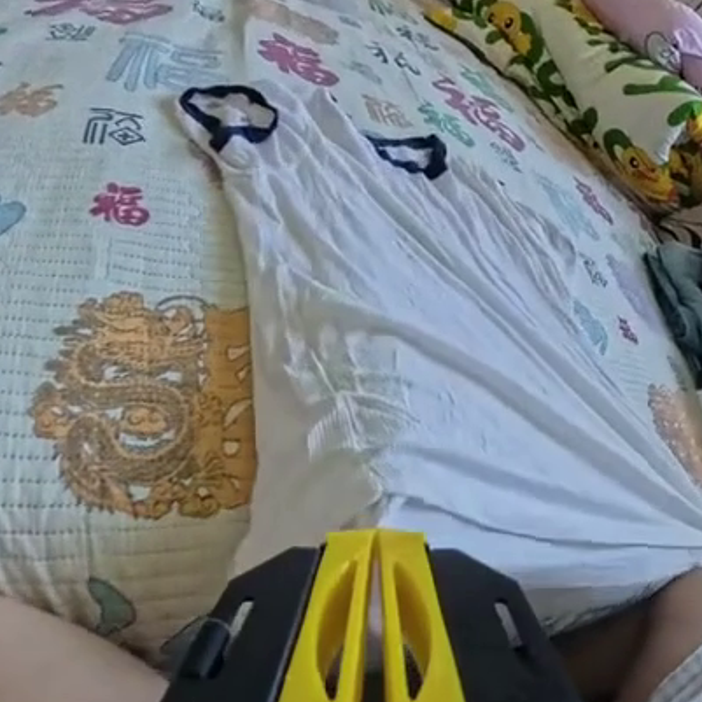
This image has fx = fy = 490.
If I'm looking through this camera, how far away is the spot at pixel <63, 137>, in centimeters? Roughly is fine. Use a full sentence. From where the picture was taken, the spot at pixel <63, 137> is about 40 cm away.
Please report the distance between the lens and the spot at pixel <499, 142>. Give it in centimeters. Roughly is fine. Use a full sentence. The camera is separated from the spot at pixel <499, 142> by 87 cm.
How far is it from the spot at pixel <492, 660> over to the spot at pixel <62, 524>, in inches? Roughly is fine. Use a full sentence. The 3D distance between the spot at pixel <492, 660> and the spot at pixel <62, 524> comes to 10 in.
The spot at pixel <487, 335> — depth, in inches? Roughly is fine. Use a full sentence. Measured from the camera, the spot at pixel <487, 335> is 19 in away.
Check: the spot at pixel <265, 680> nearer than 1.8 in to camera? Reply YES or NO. NO
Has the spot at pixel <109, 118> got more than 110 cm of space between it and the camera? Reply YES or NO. NO
